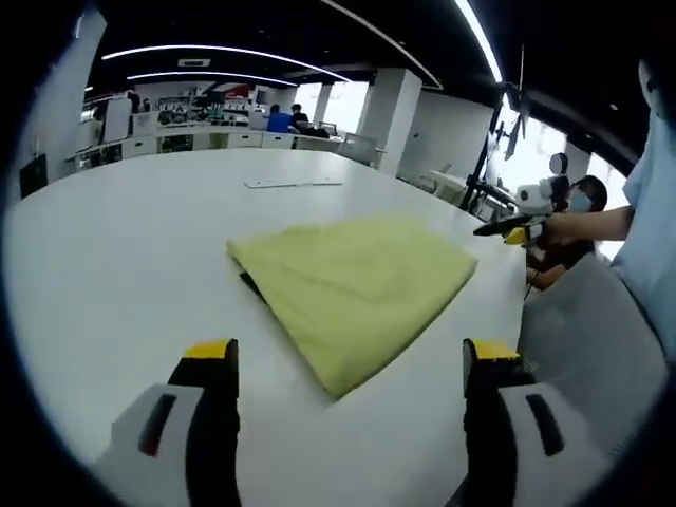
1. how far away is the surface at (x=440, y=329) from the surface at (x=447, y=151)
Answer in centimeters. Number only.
496
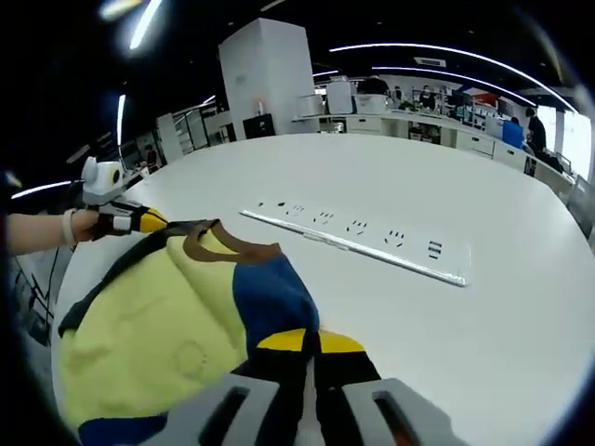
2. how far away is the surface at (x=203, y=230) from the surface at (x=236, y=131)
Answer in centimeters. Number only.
325
